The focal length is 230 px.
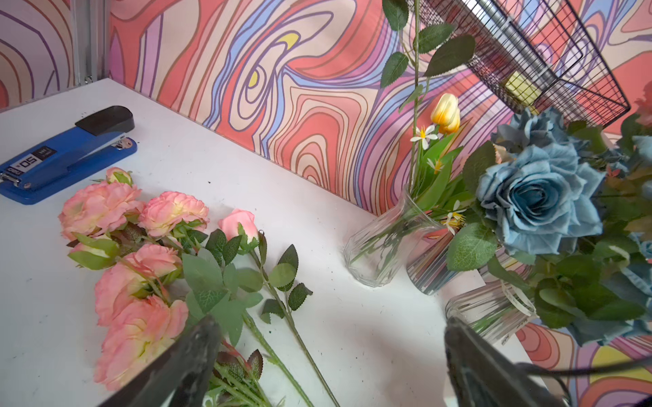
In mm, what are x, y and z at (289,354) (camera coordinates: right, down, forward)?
(-47, 181, 284)

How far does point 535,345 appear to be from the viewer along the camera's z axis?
0.65m

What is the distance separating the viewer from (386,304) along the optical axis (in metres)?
0.44

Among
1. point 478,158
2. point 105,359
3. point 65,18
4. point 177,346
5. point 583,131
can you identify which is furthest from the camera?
point 65,18

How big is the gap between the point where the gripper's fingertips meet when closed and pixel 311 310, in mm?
270

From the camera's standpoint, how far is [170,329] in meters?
0.19

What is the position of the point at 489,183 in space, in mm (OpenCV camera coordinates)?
(144, -14, 203)

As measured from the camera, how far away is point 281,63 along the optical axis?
1.540ft

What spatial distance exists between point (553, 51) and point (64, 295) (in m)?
0.85

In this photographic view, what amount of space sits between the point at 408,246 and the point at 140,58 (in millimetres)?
615

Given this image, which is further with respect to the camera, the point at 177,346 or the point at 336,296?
the point at 336,296

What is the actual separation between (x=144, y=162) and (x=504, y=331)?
704 mm

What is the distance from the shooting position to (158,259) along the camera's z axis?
0.22 metres

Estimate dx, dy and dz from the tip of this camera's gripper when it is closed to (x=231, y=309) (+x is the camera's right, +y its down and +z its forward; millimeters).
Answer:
(-100, 58, 144)

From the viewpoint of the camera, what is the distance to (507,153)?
8.39 inches

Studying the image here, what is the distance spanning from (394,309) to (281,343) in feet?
0.80

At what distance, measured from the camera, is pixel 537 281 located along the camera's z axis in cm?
25.2

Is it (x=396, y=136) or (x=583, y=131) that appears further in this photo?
(x=396, y=136)

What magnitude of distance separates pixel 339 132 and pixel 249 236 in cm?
34.5

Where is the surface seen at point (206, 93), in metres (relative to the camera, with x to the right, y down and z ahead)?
(-0.260, -0.216, 0.491)

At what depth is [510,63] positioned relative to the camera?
1.489ft

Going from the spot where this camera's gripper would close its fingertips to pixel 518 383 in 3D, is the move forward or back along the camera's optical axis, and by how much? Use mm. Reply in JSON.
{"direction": "back", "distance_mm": 32}

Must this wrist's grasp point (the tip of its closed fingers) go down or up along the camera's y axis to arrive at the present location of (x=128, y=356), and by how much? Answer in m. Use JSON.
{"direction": "down", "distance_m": 0.062}

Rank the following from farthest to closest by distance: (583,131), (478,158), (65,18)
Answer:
(65,18) → (583,131) → (478,158)

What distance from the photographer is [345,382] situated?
29.8 cm

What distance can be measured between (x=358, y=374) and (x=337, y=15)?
56.3cm

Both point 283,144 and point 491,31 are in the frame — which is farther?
point 283,144
